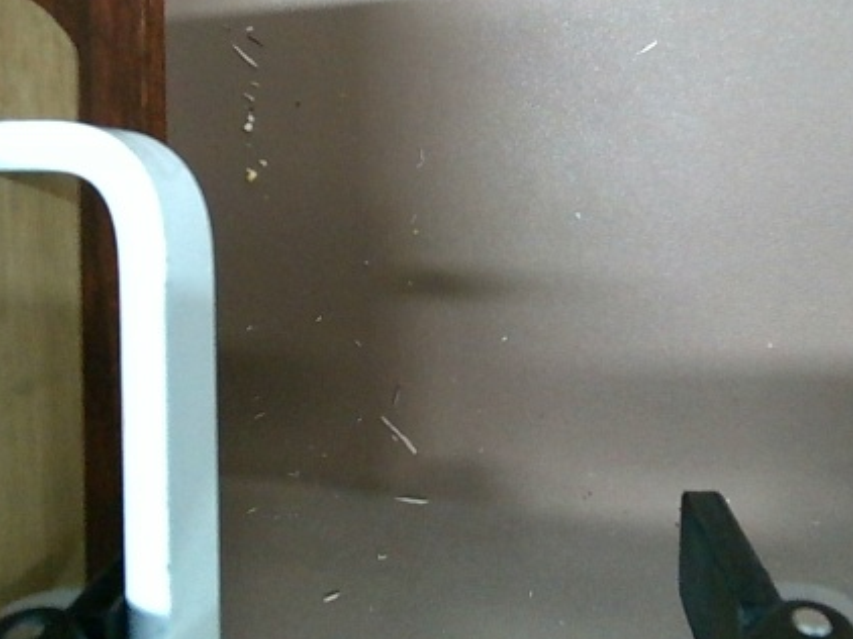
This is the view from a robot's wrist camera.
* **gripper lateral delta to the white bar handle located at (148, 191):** 0.039 m to the left
